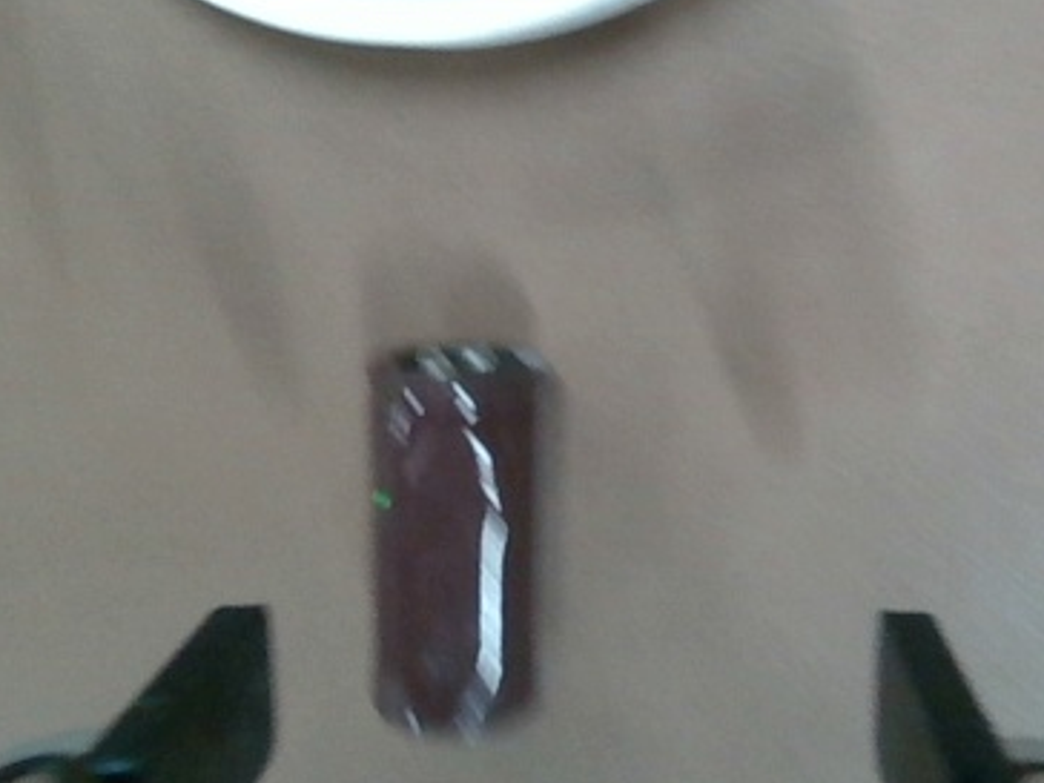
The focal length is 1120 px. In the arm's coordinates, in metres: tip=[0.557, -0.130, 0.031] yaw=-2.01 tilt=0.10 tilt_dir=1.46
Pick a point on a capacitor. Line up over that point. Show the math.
Capacitor: at (463, 537)
Spot straight below the gripper: (608, 571)
Offset right in the picture ≈ -0.021 m
Offset up in the picture ≈ 0.014 m
Picture right, in the arm's axes = (cos(yaw), sin(yaw)) = (cos(-2.01), sin(-2.01)) = (-0.425, -0.905)
Picture up, in the arm's axes = (-sin(yaw), cos(yaw)) = (0.905, -0.425)
Move = offset right * picture right + offset up * picture up = -0.021 * (-0.425, -0.905) + 0.014 * (0.905, -0.425) = (0.022, 0.013) m
Goal = tip + move = (0.557, -0.130) + (0.022, 0.013) = (0.579, -0.117) m
Distance to move = sqrt(0.022^2 + 0.013^2) = 0.026 m
Already lined up (within 0.02 m)? 0.026 >= 0.02, so no
